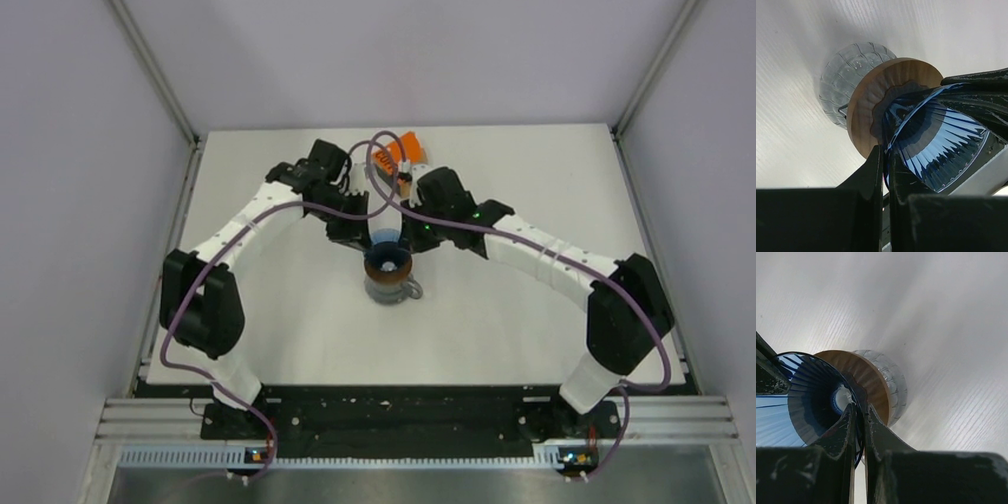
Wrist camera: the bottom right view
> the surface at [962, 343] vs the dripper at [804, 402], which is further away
The surface at [962, 343].
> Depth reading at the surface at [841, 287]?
27.7 centimetres.
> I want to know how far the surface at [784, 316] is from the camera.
30.4 centimetres.
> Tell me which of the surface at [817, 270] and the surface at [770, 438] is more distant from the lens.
The surface at [817, 270].
